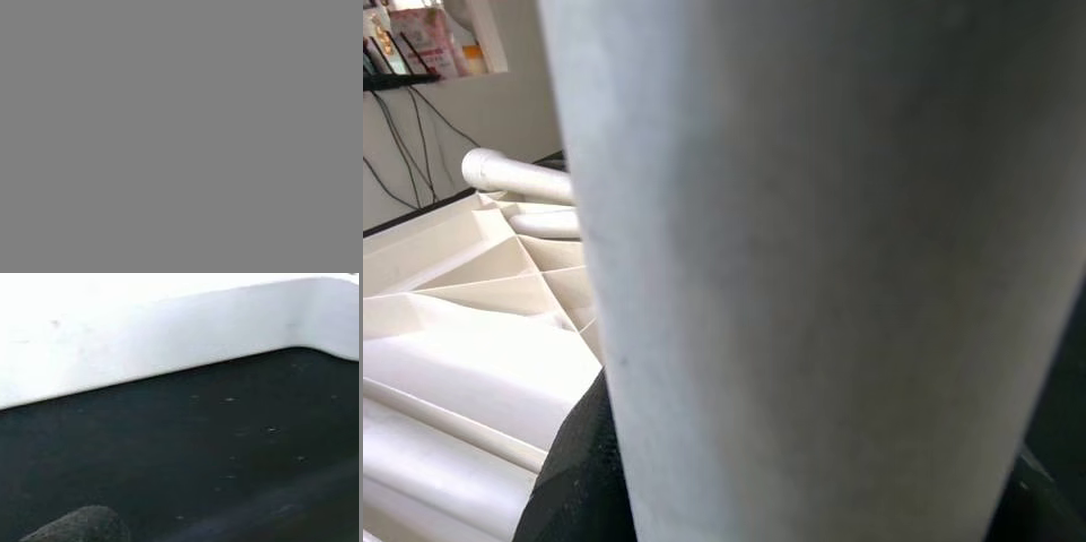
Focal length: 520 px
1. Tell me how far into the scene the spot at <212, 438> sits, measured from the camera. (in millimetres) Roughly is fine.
About 176 mm
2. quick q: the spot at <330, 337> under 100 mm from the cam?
No
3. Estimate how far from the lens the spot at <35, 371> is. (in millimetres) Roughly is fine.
About 176 mm
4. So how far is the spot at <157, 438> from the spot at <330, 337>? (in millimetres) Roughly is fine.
About 85 mm
